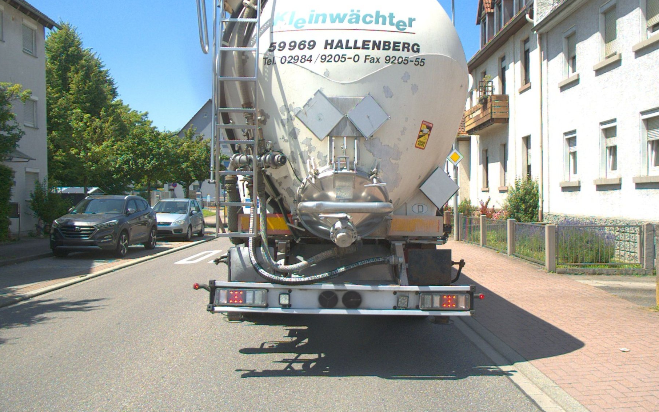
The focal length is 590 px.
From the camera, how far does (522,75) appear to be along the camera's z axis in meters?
21.8

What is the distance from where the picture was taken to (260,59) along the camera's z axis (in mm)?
5152

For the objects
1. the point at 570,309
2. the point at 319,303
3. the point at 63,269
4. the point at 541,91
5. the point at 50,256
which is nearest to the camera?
the point at 319,303

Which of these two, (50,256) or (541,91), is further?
(541,91)

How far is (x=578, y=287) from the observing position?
9.67m

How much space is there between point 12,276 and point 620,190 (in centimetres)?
1422

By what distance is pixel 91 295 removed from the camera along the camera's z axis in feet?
33.2

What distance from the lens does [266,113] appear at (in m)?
5.35

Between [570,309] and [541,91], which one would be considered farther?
[541,91]

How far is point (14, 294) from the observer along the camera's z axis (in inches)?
399

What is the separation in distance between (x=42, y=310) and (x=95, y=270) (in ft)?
15.3

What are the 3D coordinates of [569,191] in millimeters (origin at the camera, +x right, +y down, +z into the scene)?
(7320, -416, 17760)

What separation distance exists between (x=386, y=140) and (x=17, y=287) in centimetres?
851

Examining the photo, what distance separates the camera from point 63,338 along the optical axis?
681 cm

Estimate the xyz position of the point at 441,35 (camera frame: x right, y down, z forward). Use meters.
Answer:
(1.03, -1.50, 5.39)

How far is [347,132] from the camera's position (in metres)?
5.06

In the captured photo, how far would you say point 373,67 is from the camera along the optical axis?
5.13 metres

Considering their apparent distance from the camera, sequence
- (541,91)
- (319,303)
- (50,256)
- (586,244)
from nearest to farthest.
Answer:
1. (319,303)
2. (586,244)
3. (50,256)
4. (541,91)

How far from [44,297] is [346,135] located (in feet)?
24.2

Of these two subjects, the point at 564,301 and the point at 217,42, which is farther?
the point at 564,301

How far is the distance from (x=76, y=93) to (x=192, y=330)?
3933 cm

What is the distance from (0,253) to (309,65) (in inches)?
549

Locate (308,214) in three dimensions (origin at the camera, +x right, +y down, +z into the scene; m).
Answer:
(-0.20, 0.08, 5.68)
